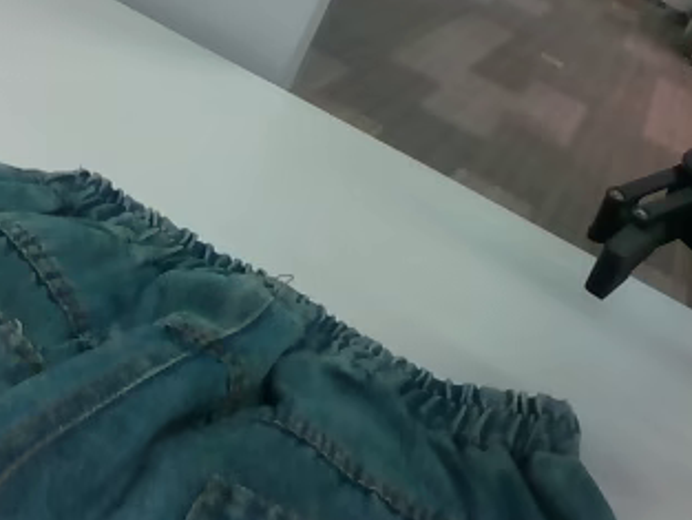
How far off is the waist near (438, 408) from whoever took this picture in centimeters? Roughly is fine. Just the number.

42

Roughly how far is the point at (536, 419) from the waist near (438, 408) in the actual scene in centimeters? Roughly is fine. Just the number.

3

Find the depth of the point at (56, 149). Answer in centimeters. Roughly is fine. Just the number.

61

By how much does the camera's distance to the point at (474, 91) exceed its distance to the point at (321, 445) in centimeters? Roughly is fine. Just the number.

372

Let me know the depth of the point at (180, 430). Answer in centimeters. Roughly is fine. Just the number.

36

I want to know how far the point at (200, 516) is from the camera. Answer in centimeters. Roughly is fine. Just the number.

34

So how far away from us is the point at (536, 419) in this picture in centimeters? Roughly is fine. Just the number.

43

